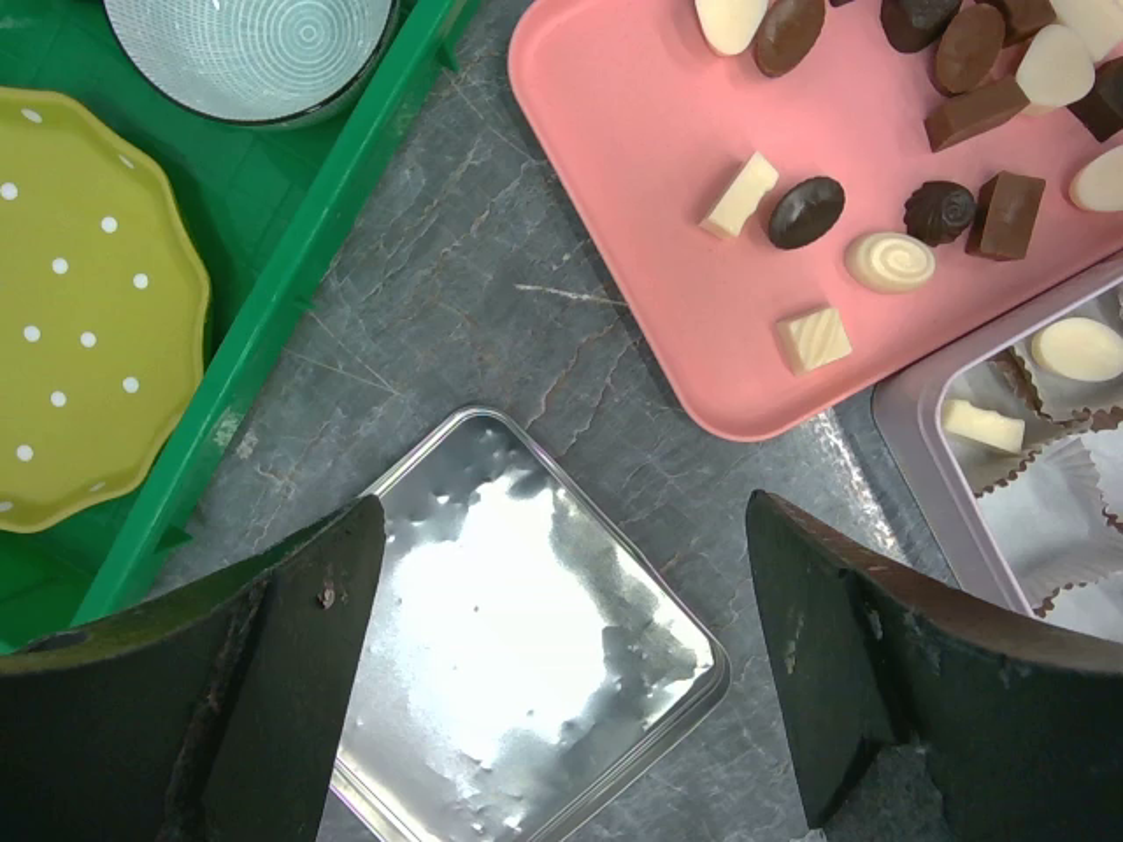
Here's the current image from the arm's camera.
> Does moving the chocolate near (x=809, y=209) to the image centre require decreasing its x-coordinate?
yes
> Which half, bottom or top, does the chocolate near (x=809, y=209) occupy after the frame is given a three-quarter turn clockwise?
top
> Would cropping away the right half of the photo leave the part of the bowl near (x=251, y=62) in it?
yes
